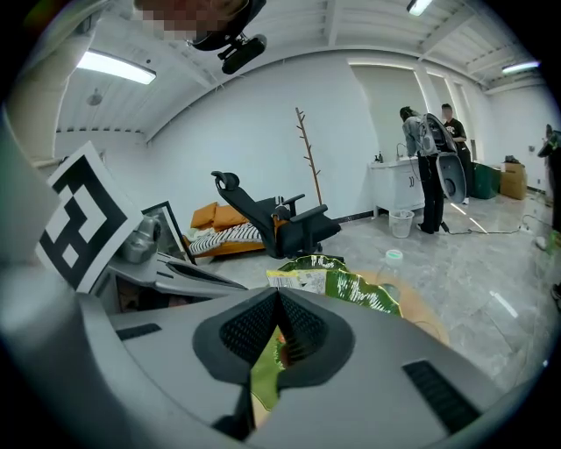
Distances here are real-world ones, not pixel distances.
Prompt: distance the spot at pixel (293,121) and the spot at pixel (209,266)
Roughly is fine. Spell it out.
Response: two hundred forty-five centimetres

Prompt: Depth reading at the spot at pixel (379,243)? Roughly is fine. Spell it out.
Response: one hundred twenty-three centimetres

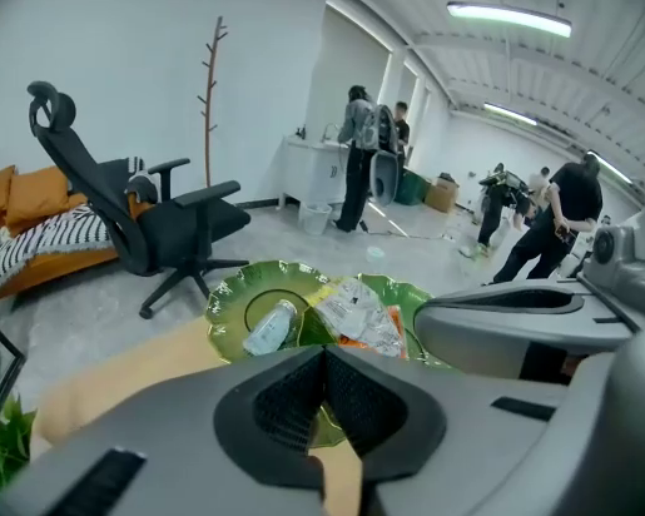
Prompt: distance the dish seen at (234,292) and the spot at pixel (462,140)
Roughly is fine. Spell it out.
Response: six hundred eighteen centimetres

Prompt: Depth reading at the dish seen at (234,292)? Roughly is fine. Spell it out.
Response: twenty-eight centimetres

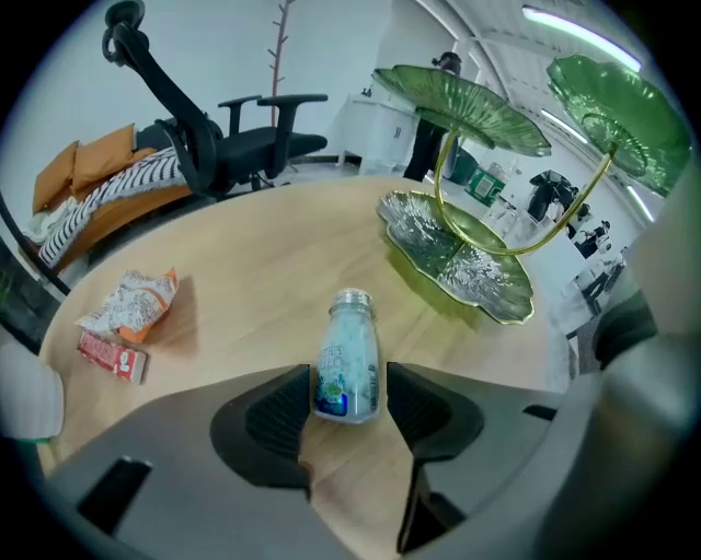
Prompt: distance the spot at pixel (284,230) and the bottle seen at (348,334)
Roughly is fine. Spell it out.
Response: fifteen centimetres

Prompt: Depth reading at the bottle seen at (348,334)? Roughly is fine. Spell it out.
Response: ten centimetres

